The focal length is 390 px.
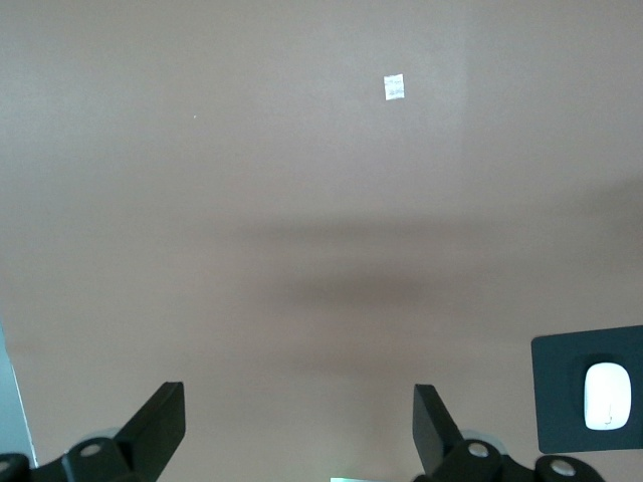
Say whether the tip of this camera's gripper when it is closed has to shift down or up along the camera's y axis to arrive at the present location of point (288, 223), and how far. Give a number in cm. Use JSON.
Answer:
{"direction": "up", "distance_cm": 9.4}

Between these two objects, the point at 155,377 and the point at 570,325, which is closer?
the point at 570,325

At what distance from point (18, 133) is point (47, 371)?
0.413 metres

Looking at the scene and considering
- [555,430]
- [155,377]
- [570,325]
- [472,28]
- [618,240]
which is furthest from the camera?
[155,377]

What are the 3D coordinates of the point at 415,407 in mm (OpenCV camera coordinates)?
(34, 60, 144)

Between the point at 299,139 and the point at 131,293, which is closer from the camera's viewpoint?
the point at 299,139

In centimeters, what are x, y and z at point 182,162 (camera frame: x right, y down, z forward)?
(-20.9, -12.2, 56.9)

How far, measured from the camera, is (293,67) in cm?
51.7

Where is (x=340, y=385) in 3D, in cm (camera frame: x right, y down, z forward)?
(2.5, 22.6, 63.0)

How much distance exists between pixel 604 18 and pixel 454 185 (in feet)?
0.832

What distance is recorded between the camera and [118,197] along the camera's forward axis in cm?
59.5

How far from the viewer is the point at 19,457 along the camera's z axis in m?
0.101

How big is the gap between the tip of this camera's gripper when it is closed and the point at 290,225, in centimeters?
42.0

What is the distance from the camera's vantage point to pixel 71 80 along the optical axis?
558 mm

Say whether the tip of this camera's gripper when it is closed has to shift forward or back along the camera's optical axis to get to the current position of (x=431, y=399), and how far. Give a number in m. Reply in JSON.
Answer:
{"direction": "back", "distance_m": 0.032}

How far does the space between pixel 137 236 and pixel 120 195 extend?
0.067 meters

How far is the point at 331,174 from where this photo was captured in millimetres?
547

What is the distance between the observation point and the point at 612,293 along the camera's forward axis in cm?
54.1

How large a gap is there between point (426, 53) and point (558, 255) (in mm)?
327

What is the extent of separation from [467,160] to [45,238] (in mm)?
663

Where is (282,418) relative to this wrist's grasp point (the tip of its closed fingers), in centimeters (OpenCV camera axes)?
(-6.1, 23.2, 49.5)

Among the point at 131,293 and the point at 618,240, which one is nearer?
the point at 618,240

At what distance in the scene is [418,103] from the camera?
510 millimetres

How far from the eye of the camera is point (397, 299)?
582mm

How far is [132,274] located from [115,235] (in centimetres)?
6.8

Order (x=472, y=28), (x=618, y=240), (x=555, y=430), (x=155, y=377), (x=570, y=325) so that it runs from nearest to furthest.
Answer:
(x=472, y=28), (x=618, y=240), (x=570, y=325), (x=555, y=430), (x=155, y=377)

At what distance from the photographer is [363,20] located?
492mm
